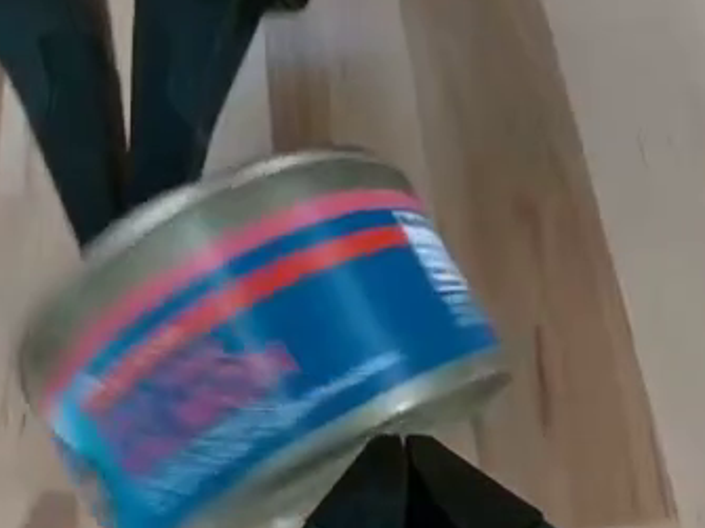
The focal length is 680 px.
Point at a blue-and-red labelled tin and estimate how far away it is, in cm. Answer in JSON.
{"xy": [264, 331], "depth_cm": 9.8}
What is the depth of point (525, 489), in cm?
16.3
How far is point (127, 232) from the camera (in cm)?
10.0
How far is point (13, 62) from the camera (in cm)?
11.0
